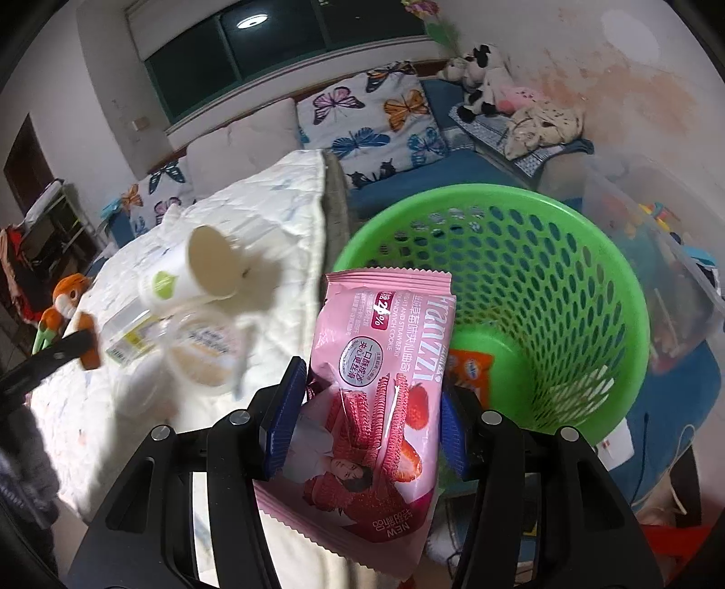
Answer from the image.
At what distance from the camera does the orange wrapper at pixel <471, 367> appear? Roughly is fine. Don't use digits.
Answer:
thirty-seven centimetres
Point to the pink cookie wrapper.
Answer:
<385, 363>
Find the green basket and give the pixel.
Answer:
<543, 281>
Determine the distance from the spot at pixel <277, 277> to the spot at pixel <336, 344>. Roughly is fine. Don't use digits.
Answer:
seventeen centimetres
